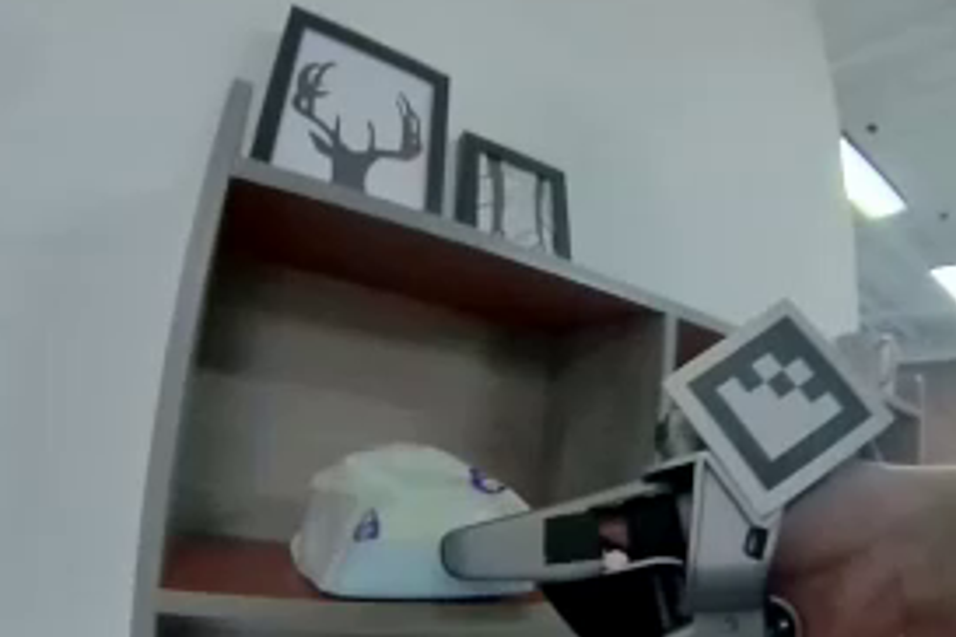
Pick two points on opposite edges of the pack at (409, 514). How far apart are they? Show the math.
Real span ≈ 8.6 cm
Opposite edges: (409, 446), (409, 600)
Span in the image = 600 - 446 = 154 px
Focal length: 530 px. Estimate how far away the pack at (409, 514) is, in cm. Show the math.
Distance from the camera = focal length · real span / span in the image = 530 · 8.6 / 154 = 29.6 cm
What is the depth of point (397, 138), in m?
0.40
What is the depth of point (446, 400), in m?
0.43
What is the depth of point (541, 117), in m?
0.48
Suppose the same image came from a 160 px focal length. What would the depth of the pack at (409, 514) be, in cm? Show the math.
Distance from the camera = focal length · real span / span in the image = 160 · 8.6 / 154 = 8.9 cm
